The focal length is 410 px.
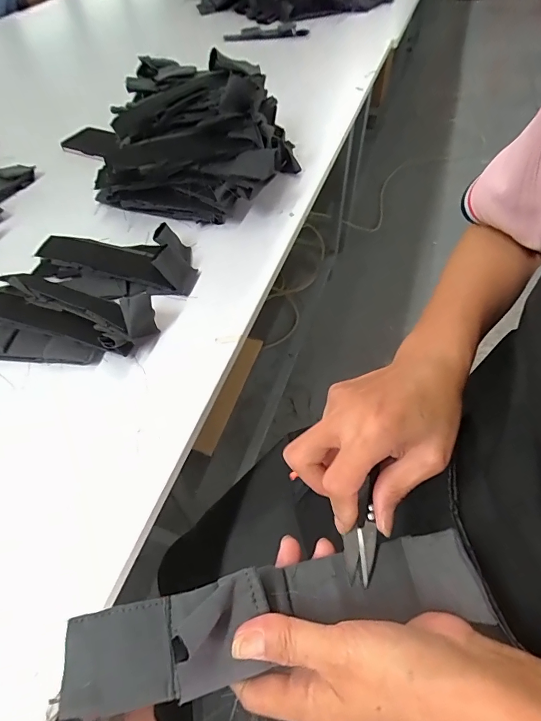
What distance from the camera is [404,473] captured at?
23.6cm

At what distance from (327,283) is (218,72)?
1.07 m

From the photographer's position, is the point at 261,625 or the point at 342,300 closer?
the point at 261,625

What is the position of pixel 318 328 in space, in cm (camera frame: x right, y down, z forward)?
(17.9, -12.2, 153.5)

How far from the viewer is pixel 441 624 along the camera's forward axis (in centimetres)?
20.3

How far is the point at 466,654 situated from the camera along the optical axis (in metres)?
0.18

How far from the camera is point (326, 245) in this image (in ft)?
4.97

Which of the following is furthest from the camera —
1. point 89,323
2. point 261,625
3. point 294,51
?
point 294,51

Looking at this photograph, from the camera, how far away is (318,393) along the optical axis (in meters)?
1.47

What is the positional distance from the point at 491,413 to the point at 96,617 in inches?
11.64

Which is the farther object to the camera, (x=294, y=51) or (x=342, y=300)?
(x=342, y=300)

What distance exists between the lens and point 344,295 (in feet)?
5.17

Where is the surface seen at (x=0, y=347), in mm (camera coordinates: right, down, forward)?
(-293, -14, 443)

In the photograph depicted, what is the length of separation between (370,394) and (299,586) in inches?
4.56

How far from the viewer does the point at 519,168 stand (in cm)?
28.6

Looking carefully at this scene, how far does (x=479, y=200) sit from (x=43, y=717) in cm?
47.9

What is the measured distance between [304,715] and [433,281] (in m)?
1.70

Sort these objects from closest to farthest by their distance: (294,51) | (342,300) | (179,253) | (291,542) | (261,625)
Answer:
1. (261,625)
2. (291,542)
3. (179,253)
4. (294,51)
5. (342,300)

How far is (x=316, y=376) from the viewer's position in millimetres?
1507

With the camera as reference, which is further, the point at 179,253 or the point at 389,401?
the point at 179,253

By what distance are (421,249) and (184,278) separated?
4.745ft

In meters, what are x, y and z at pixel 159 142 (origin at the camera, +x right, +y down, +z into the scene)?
(-0.147, -0.289, 0.542)

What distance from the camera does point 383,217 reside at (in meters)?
1.96
